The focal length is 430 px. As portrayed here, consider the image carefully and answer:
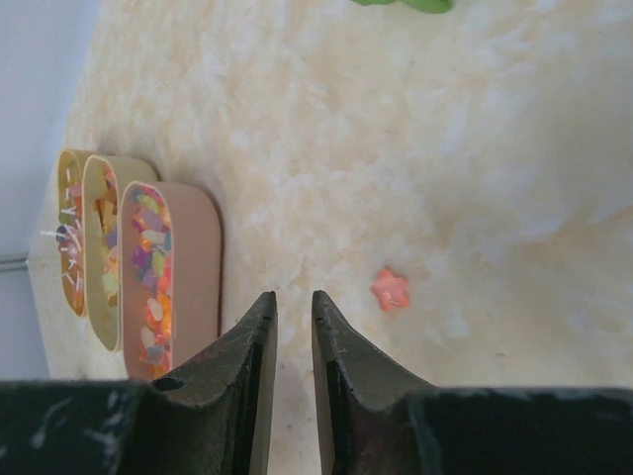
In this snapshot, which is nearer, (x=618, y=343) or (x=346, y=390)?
(x=346, y=390)

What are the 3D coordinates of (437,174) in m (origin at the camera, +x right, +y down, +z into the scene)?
(0.054, -0.028, 0.192)

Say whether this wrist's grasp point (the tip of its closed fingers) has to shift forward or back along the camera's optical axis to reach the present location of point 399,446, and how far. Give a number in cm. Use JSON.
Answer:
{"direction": "back", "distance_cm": 10.5}

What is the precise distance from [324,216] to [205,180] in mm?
135

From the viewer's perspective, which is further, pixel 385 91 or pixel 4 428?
pixel 385 91

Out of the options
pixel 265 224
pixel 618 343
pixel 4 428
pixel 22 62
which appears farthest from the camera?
pixel 22 62

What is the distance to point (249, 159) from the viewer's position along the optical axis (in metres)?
0.292

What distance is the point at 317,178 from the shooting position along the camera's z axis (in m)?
0.246

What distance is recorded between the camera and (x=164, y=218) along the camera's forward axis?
326 mm

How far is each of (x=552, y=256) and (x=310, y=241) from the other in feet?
0.433

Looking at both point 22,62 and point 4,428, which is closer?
point 4,428

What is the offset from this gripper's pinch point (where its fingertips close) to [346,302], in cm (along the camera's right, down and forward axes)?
(2.4, 1.4, 8.9)

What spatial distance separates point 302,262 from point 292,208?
3.4 centimetres

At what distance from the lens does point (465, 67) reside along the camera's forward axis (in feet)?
0.586

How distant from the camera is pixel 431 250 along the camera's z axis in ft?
0.647

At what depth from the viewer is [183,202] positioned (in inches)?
11.91

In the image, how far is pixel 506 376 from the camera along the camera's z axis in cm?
17.6

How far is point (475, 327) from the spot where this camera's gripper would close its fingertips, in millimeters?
85

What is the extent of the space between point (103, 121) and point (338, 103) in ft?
1.231

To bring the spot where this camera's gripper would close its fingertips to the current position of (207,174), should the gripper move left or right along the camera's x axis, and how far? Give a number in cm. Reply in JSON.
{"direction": "left", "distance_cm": 7.8}

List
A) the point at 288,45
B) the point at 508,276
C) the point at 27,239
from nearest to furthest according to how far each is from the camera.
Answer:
1. the point at 508,276
2. the point at 288,45
3. the point at 27,239

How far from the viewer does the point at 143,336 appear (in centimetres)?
38.5

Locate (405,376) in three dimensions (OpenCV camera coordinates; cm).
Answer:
(1.7, 2.6, 8.0)

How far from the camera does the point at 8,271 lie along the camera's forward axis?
36.63 inches

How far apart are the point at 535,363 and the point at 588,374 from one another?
18mm

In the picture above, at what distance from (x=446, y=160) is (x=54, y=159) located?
71.8 cm

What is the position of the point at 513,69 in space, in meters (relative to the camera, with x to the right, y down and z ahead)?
(0.075, -0.064, 0.165)
